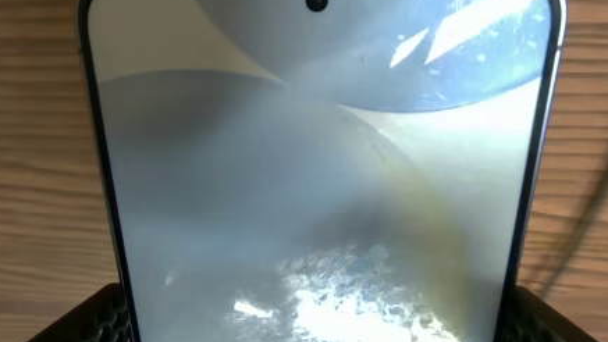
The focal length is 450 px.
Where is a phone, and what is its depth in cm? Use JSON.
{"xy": [322, 91], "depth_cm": 7.4}
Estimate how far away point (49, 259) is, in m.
0.199
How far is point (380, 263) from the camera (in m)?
0.084
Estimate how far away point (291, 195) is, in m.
0.080
